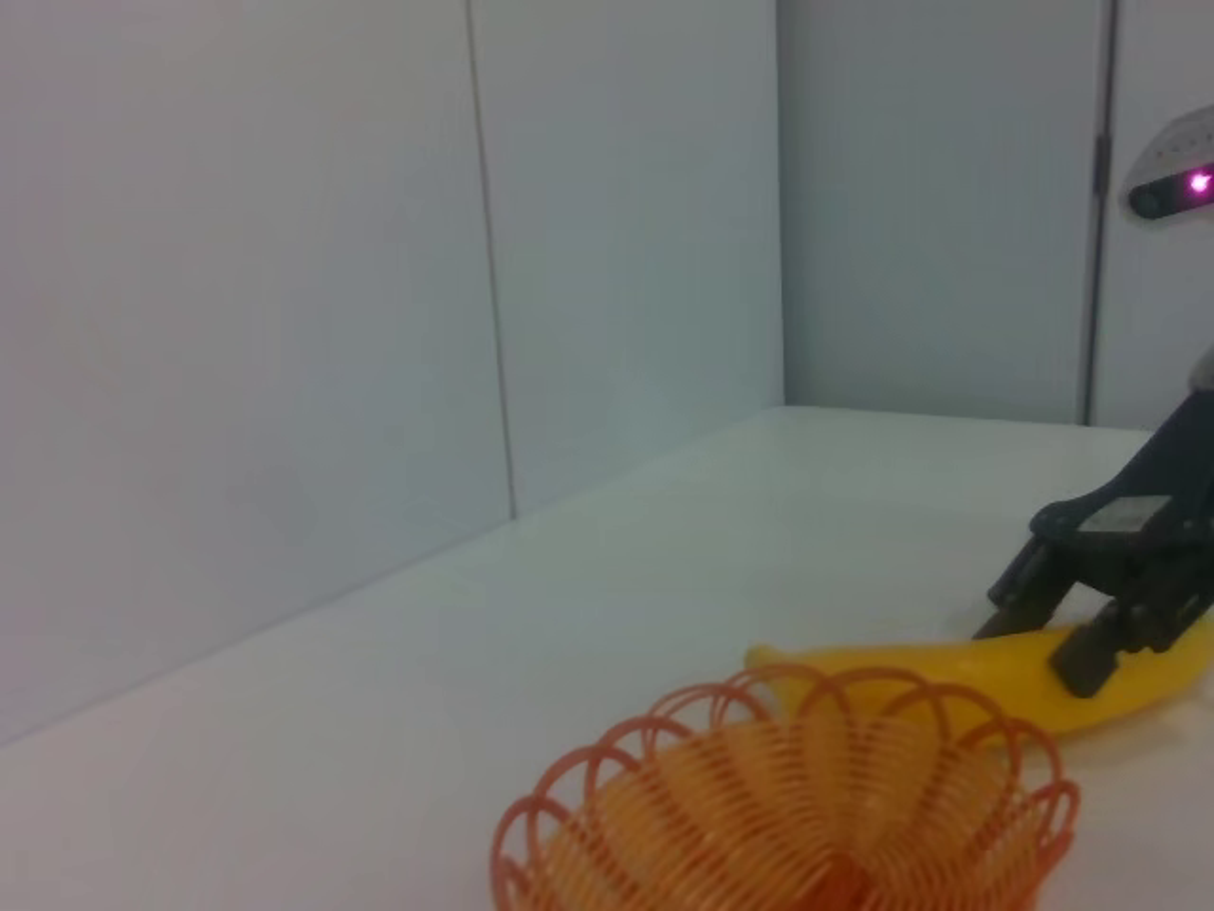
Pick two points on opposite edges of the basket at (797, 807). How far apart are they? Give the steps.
True size ≈ 14.6 cm
Edges: (535, 786), (1076, 786)
Size in pixels = 1076 − 535 = 541 px
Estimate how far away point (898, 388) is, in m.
1.015
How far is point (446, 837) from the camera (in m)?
0.399
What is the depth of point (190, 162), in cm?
52.7
